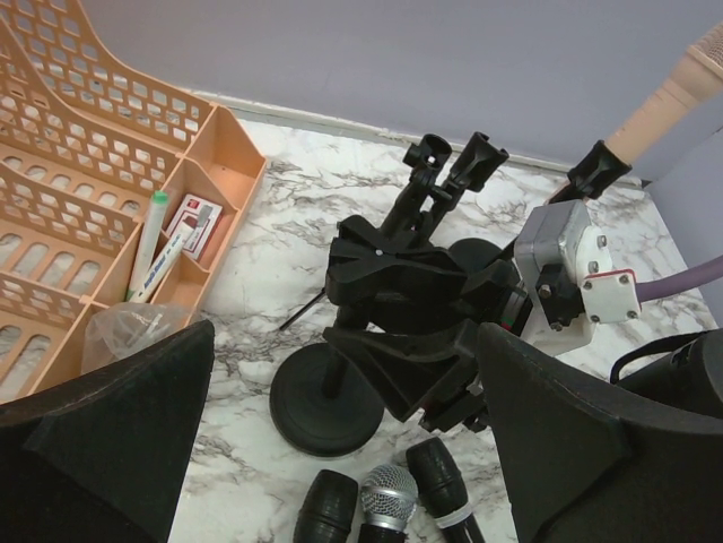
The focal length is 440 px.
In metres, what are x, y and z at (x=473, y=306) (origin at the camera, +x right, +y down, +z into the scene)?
(0.064, 0.017, 0.263)

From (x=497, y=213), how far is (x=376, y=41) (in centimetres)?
29.1

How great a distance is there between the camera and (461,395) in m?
0.24

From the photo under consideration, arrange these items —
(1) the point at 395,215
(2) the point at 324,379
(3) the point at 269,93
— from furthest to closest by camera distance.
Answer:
(3) the point at 269,93
(2) the point at 324,379
(1) the point at 395,215

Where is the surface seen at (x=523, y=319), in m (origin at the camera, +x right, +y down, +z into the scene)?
(0.084, 0.023, 0.235)

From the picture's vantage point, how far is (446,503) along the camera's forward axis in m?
0.39

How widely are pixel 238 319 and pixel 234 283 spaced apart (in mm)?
41

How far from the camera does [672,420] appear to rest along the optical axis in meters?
0.07

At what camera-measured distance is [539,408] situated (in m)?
0.10

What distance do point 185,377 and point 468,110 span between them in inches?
25.18

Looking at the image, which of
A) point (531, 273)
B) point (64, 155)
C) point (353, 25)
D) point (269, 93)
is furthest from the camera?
point (269, 93)

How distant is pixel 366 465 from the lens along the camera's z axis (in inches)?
16.49

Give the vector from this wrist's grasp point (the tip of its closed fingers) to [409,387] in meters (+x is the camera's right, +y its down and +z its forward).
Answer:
(0.034, 0.049, 0.121)

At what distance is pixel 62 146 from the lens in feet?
1.42

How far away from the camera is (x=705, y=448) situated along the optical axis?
5.1 centimetres

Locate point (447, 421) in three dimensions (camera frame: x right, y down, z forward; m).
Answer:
(0.049, 0.086, 0.263)

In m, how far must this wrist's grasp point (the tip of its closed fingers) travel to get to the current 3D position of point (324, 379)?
0.27

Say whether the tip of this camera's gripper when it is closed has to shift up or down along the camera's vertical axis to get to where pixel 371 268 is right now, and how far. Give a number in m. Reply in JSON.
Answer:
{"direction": "up", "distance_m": 0.023}

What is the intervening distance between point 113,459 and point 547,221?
0.19 m

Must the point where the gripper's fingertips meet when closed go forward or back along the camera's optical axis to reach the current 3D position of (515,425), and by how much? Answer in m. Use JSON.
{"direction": "back", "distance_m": 0.036}

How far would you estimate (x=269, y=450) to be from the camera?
397mm

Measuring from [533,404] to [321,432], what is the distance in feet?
1.09

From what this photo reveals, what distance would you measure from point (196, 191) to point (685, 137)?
2.670ft

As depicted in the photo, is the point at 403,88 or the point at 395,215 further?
the point at 403,88

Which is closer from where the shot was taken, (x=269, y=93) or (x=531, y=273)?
(x=531, y=273)

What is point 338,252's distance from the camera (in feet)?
0.86

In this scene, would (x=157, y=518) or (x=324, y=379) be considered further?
(x=324, y=379)
